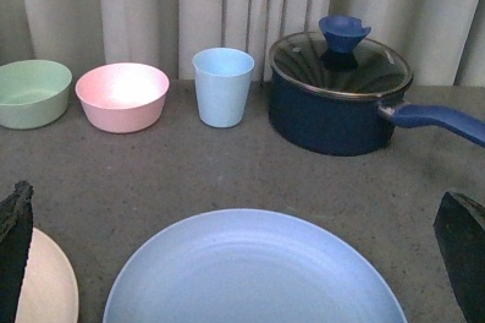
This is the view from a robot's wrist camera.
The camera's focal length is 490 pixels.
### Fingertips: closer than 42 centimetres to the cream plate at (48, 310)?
Yes.

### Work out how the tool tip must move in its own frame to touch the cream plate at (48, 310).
11.9 centimetres left, 25.9 centimetres down and 16.4 centimetres forward.

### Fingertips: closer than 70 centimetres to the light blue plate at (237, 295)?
Yes.

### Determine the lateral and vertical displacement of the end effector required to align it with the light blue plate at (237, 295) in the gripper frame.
3.0 centimetres right and 27.1 centimetres down.

